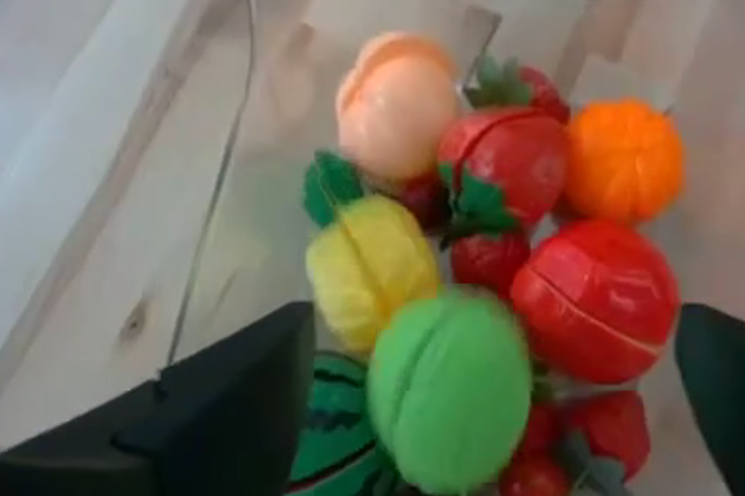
Before I do anything, I need to know how wide the produce at (596, 293) is. [mm] Reply in plain English.
=> Something like 55 mm.
Before I do anything, I need to know how wide the lime green fruit at (451, 359) is. [mm] Reply in plain English.
=> Something like 51 mm.
